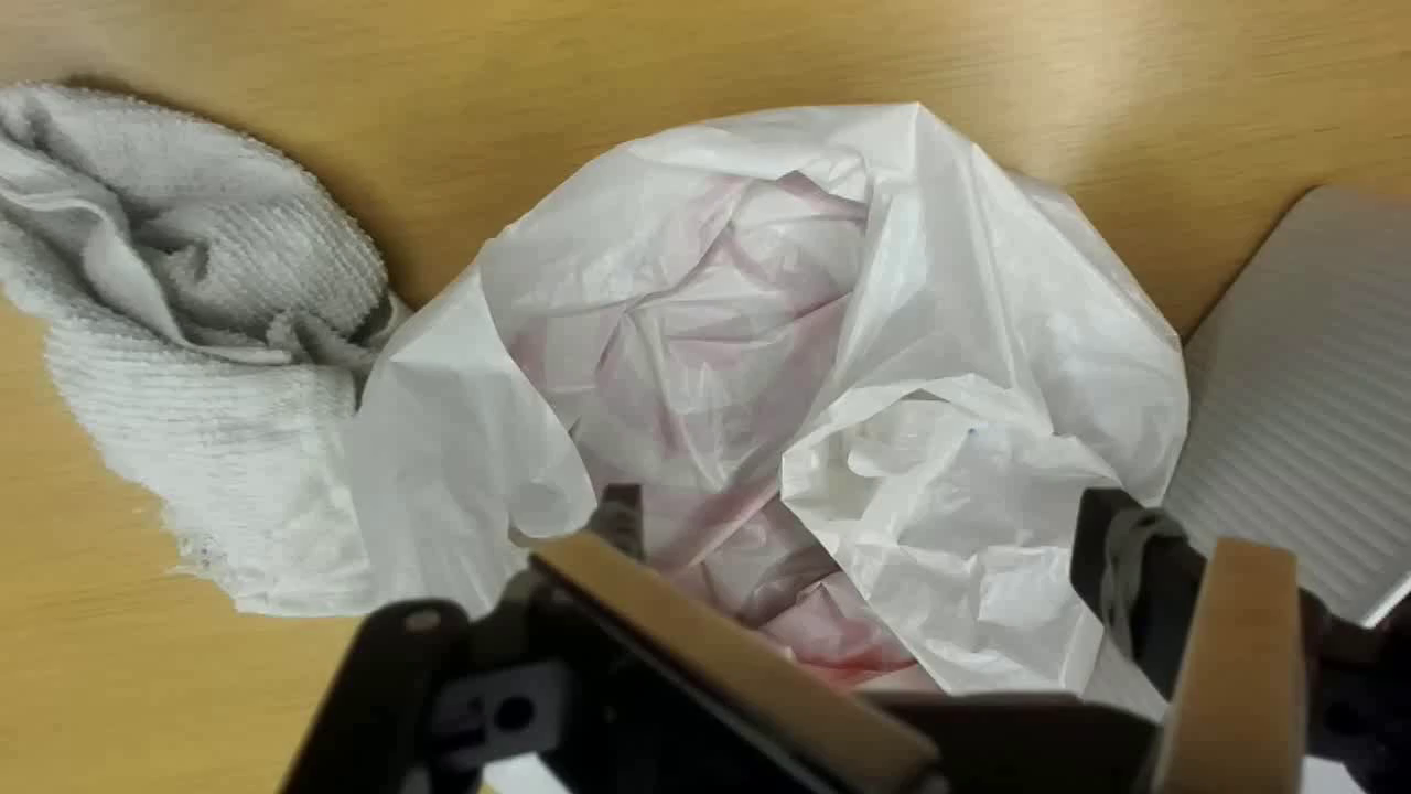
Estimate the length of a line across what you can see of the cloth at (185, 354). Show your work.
True size ≈ 18.3 cm
Edges: (166, 526), (211, 123)
Size in pixels = √((211 - 166)² + (526 - 123)²) = 406 px
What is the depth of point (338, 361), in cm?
32.8
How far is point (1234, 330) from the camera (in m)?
0.36
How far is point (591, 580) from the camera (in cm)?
11.0
